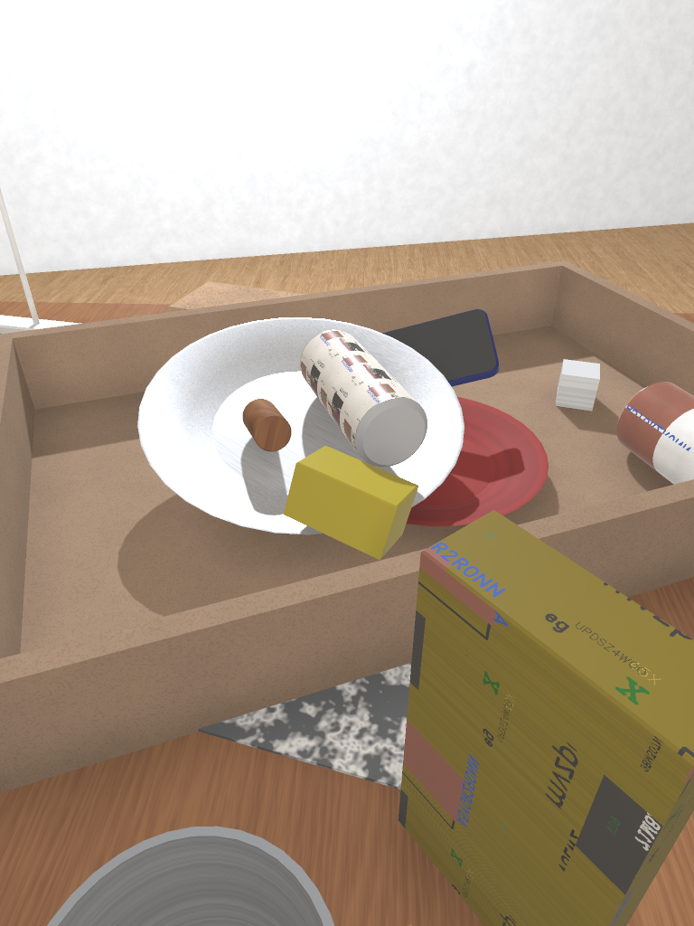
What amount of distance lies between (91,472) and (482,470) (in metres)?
0.32

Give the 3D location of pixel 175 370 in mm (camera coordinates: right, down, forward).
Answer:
(-139, -75, 527)

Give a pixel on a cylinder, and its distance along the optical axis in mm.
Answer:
(267,425), 460 mm

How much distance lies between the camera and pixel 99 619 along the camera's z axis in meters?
0.40

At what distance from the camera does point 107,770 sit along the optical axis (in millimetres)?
324

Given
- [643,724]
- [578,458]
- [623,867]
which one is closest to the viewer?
[643,724]

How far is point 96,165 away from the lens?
3256mm

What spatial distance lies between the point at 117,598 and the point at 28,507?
13.0 centimetres

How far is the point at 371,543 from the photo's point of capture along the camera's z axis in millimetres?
384

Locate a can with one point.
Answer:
(363, 399)

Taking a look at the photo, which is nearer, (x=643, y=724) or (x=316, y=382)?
(x=643, y=724)

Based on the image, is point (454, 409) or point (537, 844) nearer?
point (537, 844)

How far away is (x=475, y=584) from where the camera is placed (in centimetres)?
19.2

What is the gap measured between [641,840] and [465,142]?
13.061 feet

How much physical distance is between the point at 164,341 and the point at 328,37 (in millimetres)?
3242

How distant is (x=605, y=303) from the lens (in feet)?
2.23

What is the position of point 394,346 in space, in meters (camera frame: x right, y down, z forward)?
(0.041, -0.102, 0.568)

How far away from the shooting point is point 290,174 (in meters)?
3.50

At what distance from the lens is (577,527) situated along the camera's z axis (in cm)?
36.0
